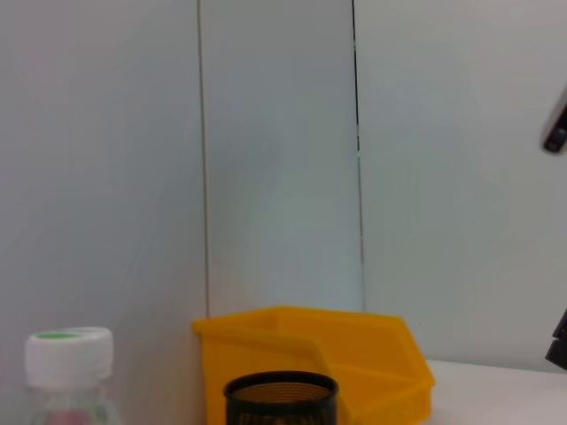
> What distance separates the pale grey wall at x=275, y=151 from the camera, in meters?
0.745
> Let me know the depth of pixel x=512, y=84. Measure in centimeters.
83.0
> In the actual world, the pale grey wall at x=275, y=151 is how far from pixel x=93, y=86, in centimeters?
29.3
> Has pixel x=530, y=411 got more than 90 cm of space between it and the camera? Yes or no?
No
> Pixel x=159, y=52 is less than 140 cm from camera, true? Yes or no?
Yes
